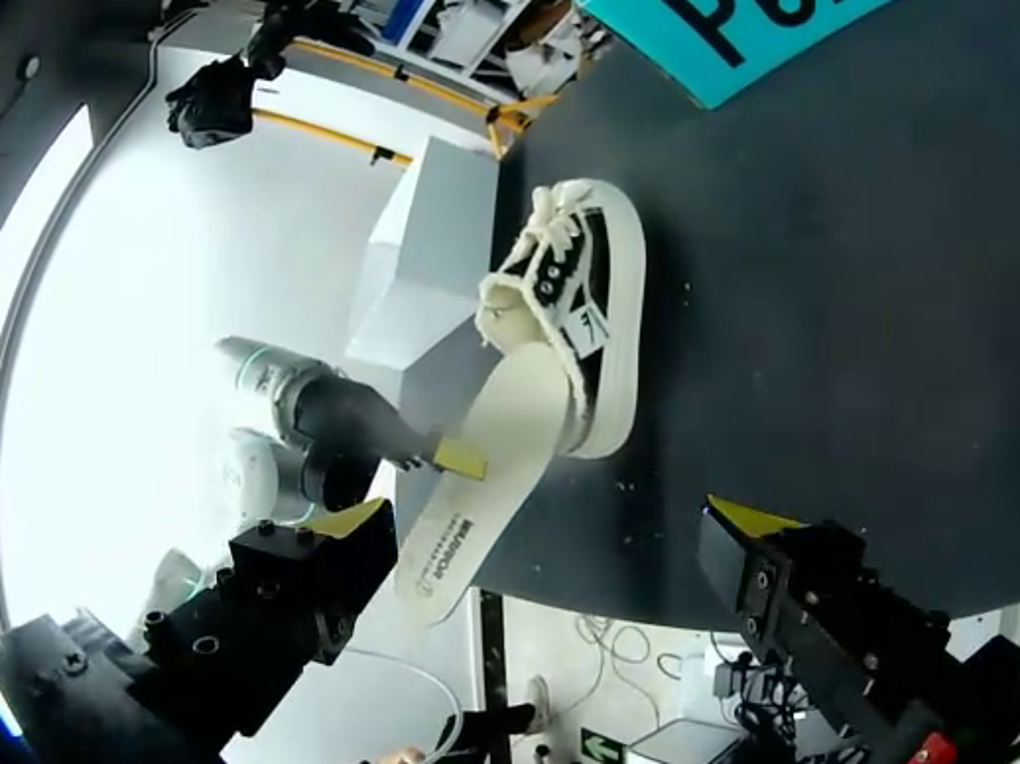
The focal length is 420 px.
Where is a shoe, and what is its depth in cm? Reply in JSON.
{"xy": [568, 288], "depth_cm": 31.4}
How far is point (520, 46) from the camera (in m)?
2.010
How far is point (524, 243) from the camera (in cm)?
35.3
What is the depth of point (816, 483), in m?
0.194
